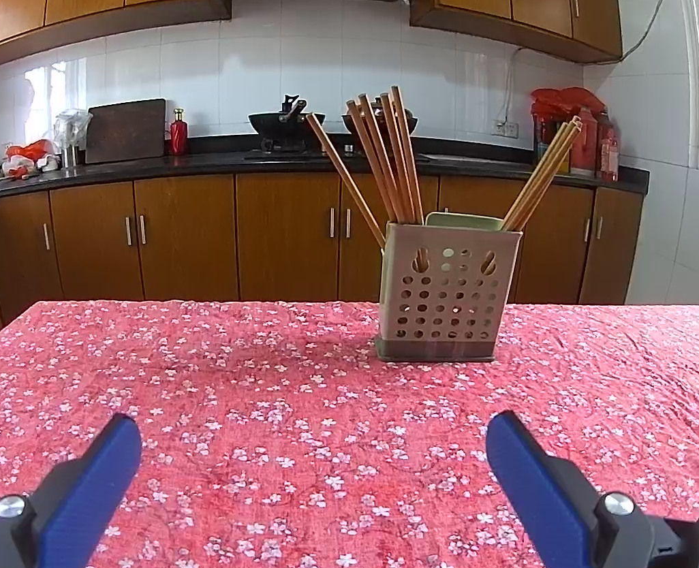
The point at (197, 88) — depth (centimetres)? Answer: It's roughly 175.7 centimetres from the lens.
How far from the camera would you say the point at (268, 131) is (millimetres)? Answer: The depth is 1581 millimetres.
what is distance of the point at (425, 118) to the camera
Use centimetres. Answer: The point at (425, 118) sits about 198.5 centimetres away.
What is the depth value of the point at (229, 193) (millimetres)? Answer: The depth is 1412 millimetres.
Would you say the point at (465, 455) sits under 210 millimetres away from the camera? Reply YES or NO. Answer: NO.
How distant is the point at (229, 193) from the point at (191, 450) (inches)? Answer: approx 49.6 inches
